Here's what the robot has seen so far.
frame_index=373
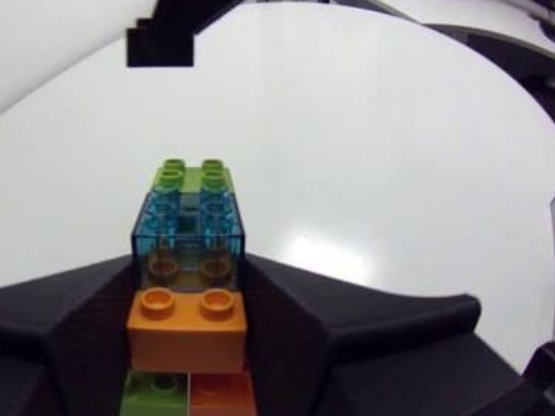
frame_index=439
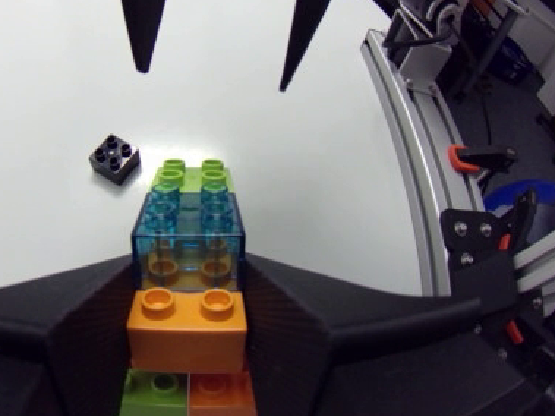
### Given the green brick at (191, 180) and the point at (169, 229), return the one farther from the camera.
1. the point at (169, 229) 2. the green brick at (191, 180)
2

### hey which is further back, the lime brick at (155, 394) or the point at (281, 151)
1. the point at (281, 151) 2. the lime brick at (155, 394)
1

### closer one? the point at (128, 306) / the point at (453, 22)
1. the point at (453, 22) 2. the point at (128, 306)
2

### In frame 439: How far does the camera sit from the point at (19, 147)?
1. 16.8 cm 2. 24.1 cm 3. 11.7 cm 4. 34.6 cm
2

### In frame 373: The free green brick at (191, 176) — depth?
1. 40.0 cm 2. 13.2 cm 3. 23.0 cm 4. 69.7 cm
2

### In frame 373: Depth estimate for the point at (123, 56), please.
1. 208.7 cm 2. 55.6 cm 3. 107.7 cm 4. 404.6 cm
2

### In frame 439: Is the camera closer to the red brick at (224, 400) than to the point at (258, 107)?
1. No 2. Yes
2

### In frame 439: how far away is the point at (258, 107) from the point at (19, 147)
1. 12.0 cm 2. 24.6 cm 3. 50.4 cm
2

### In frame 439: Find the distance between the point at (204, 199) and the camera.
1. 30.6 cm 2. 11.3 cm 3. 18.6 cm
2

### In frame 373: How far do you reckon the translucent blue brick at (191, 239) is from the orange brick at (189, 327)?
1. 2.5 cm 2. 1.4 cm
1

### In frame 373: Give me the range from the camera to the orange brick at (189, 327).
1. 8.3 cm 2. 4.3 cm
1

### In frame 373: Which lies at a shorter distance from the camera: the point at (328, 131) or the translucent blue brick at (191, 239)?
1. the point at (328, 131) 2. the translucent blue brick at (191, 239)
2

